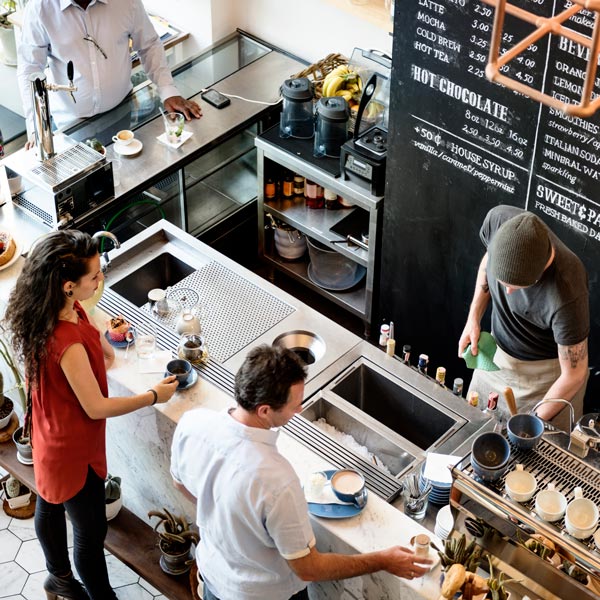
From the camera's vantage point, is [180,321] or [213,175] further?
[213,175]

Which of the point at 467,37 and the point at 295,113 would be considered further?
the point at 295,113

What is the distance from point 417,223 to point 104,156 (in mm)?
1545

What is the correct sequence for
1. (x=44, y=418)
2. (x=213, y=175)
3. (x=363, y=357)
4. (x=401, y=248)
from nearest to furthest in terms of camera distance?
1. (x=44, y=418)
2. (x=363, y=357)
3. (x=401, y=248)
4. (x=213, y=175)

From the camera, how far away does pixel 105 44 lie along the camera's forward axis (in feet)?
16.6

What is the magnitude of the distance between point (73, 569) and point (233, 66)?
10.1ft

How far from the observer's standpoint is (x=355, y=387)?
12.7 feet

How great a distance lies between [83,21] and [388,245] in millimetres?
1980

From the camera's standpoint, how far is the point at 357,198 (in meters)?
4.83

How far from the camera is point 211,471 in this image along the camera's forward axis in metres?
2.76

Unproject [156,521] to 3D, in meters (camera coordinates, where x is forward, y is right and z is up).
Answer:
(4.02, -0.61, -0.94)

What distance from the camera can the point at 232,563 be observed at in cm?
289

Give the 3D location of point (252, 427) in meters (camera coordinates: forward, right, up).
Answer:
(2.71, -0.14, -0.37)

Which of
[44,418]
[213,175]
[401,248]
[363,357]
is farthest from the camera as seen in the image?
[213,175]

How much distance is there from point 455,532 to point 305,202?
8.84 ft

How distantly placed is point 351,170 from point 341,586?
2.28 m

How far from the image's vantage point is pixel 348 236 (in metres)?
5.05

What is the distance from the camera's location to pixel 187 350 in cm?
363

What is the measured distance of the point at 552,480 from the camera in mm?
2979

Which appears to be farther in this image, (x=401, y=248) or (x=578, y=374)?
(x=401, y=248)

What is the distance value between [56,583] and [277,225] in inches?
96.2

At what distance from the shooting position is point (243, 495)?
267cm

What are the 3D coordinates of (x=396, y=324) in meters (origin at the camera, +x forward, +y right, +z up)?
(5.06, 0.52, -0.13)
